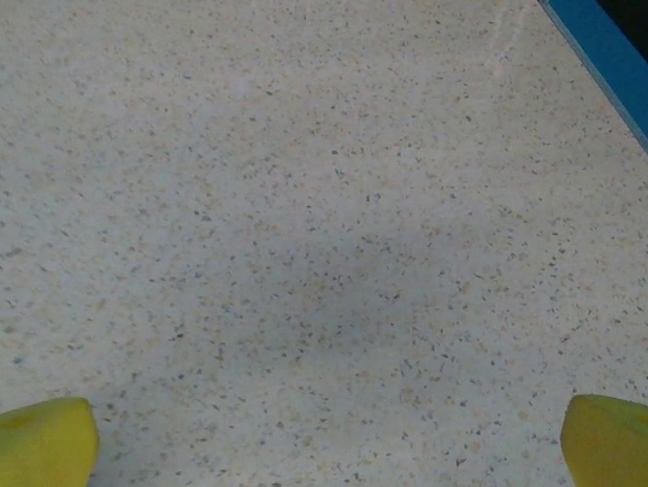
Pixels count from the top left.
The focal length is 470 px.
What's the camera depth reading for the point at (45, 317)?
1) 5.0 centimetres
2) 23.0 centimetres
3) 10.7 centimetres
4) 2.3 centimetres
2
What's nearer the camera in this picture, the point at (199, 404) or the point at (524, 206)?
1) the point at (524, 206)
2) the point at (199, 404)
2
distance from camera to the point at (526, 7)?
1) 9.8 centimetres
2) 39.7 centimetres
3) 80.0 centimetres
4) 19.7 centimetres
2
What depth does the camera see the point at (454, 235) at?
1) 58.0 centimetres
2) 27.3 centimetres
2
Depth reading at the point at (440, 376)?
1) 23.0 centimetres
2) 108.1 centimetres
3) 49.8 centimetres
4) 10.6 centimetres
1
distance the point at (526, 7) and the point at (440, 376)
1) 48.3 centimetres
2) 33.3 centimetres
2
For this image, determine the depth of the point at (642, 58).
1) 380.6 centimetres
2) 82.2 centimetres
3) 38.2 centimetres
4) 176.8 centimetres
3
